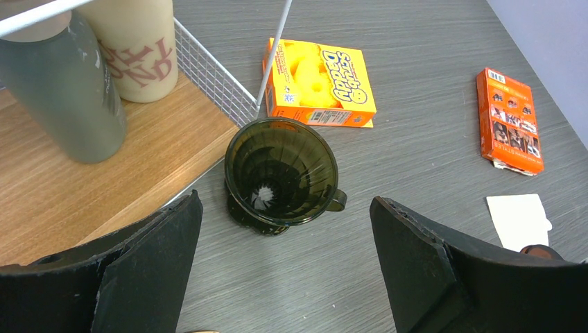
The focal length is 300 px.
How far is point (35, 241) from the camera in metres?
0.256

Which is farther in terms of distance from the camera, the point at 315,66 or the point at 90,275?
the point at 315,66

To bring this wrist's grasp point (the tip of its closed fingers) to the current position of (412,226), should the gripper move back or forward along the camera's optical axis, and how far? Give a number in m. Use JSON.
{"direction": "back", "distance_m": 0.048}

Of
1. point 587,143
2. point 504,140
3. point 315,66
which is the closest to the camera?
point 315,66

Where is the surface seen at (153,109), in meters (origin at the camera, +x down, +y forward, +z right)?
(-0.063, 0.330, -0.156)

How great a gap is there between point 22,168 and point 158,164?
11.5cm

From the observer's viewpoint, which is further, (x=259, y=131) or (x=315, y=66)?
(x=315, y=66)

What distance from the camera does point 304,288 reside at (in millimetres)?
318

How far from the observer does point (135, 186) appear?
0.972 ft

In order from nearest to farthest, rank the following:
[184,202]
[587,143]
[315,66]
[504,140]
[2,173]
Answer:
[184,202] → [2,173] → [315,66] → [504,140] → [587,143]

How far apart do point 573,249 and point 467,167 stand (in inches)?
8.15

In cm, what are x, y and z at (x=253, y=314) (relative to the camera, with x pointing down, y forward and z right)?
(14.5, 29.4, -4.0)

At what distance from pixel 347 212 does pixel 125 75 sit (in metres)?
0.279

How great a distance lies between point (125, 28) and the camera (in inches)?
9.35

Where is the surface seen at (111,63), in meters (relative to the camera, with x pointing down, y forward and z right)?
(-0.093, 0.267, -0.164)

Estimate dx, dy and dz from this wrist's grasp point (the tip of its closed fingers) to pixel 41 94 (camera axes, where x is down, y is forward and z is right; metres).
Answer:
(-0.067, 0.047, -0.164)

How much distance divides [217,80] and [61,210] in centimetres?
19.1

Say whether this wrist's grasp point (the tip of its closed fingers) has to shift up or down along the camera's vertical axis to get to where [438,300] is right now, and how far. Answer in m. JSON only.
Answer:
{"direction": "down", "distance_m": 0.019}

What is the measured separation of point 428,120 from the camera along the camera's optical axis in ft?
1.536

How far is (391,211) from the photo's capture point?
0.122 metres

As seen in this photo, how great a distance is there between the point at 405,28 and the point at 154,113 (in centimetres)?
45.6

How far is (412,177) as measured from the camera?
0.415m

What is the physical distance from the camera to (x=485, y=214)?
0.430 m

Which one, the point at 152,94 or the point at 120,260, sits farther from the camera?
the point at 152,94

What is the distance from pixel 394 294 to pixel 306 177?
0.203 m

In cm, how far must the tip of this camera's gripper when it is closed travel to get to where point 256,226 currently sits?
18.0

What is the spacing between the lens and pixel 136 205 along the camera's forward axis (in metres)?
0.291
